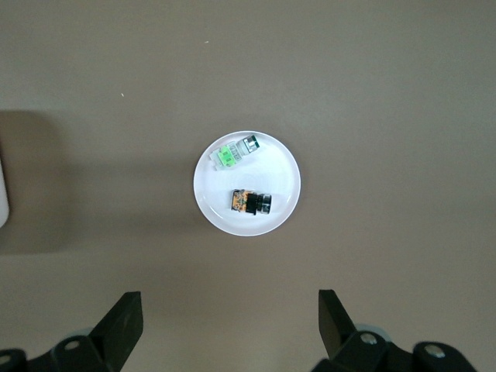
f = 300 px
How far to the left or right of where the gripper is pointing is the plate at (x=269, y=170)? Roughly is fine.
Right: 0.05 m
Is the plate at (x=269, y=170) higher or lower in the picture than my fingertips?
Higher
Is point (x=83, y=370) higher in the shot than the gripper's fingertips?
No
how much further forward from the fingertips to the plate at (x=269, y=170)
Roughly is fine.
0.37 m
